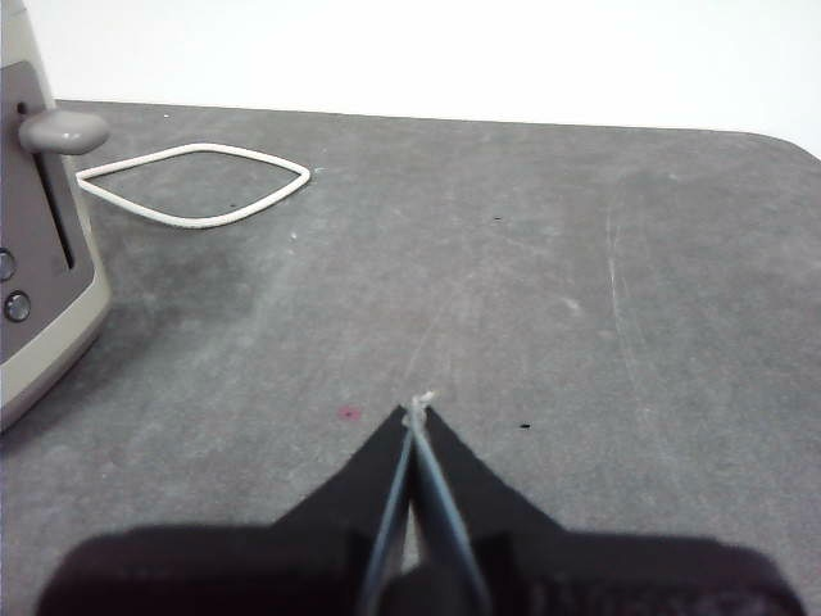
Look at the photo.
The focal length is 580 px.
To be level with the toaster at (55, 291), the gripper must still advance 14.3 cm.
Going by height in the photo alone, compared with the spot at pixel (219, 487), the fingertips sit higher.
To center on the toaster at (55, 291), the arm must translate left.
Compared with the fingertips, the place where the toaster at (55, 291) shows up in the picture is higher.
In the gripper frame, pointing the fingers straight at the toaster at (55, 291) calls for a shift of 17.2 cm to the left and 2.1 cm down.
